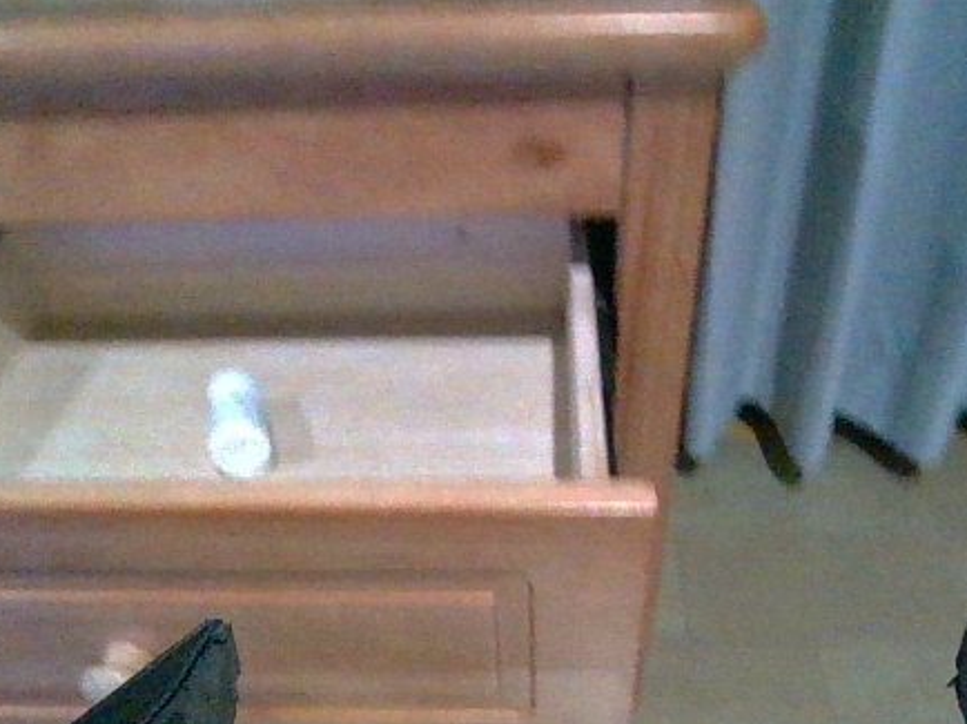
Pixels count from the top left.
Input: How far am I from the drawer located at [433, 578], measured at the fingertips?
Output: 19.6 centimetres
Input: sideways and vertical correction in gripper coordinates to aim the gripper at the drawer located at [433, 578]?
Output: left 3.7 centimetres; down 11.1 centimetres
